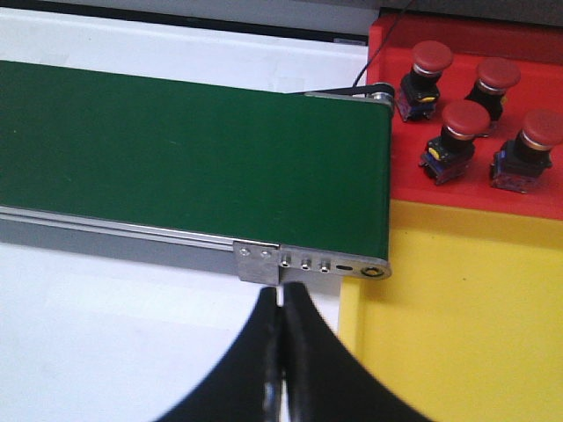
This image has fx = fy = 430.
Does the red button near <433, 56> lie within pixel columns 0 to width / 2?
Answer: no
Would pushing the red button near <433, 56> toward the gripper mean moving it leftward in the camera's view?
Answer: yes
